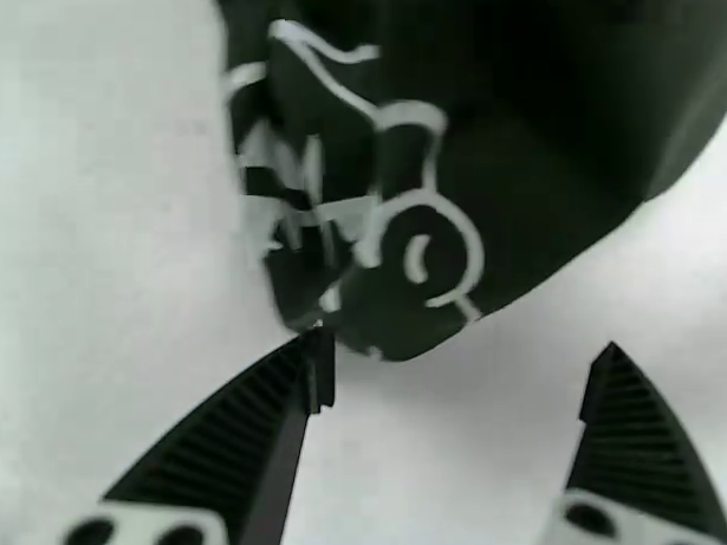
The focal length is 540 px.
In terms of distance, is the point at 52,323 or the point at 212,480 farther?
the point at 52,323

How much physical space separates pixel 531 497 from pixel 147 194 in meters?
0.175

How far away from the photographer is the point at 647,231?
17.5cm

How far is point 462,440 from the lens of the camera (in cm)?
19.8

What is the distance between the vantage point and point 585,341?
18.5 cm

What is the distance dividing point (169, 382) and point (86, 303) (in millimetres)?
41

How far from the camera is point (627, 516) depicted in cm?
7.3

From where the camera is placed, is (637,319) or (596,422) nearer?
(596,422)

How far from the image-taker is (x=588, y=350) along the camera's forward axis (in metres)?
0.186

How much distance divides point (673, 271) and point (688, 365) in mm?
34

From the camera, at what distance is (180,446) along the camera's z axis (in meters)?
0.089

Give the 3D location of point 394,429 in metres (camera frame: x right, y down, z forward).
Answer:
(0.011, 0.058, 0.199)

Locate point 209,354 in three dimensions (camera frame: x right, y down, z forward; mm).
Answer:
(-56, 30, 195)

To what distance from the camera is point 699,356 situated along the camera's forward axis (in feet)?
0.604

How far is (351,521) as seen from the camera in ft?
0.690

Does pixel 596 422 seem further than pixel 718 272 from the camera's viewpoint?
No

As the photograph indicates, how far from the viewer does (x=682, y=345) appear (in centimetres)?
18.4

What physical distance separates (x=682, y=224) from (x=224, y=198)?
0.487ft

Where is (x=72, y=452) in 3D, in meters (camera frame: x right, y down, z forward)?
(-0.114, 0.070, 0.210)

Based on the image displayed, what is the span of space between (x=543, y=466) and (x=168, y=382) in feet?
0.461

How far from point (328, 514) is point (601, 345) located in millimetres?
119
